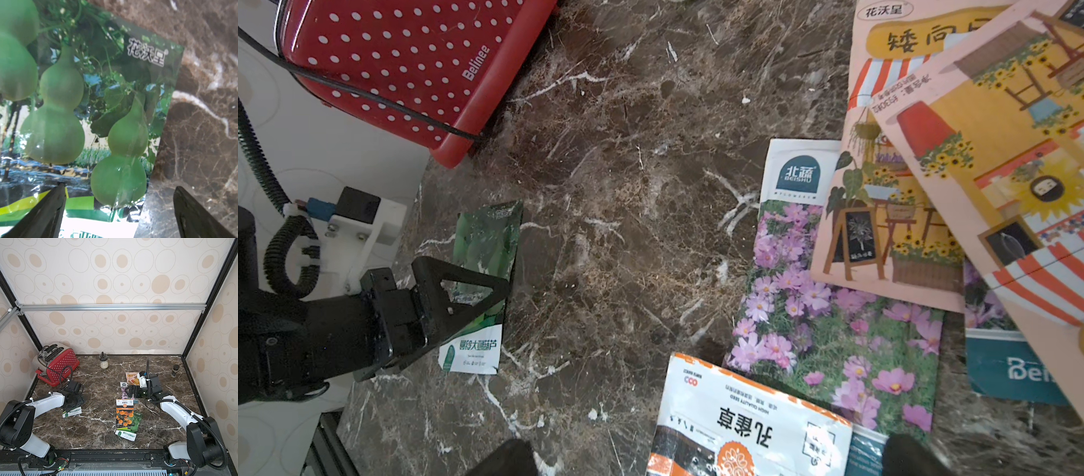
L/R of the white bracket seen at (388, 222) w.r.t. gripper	left
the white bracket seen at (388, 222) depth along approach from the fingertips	23 centimetres
